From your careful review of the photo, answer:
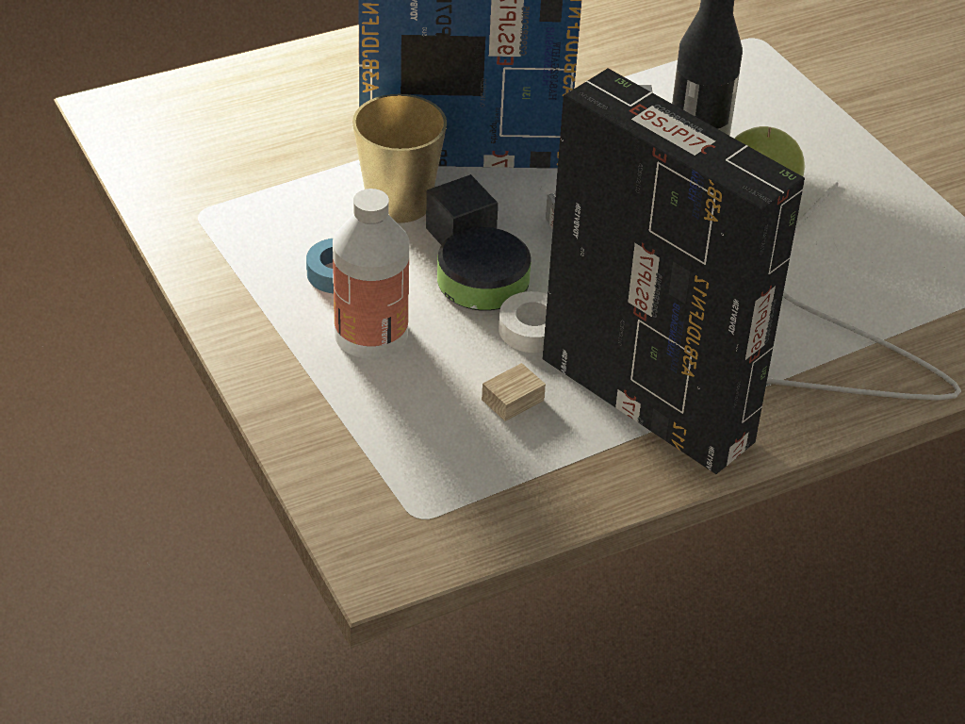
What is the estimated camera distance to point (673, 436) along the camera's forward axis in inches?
67.01

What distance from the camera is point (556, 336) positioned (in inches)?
68.83

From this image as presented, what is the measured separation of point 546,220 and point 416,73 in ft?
0.611

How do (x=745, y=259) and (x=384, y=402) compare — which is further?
(x=384, y=402)

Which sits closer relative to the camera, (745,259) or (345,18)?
(745,259)

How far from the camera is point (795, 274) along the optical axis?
1.878 meters

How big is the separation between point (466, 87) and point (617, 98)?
355 millimetres

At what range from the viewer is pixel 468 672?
231.0 centimetres

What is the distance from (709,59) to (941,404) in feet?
1.280

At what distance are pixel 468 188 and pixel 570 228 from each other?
238mm

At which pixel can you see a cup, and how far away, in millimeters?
(400, 167), 1852 millimeters

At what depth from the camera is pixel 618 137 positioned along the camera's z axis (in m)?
1.562

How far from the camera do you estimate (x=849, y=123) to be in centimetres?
205.4

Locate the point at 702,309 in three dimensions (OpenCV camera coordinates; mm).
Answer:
(174, -41, 1593)

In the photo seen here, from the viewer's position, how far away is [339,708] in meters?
2.267

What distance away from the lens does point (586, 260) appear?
166.6cm

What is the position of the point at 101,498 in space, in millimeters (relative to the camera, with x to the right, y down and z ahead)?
(-471, 168, 2484)
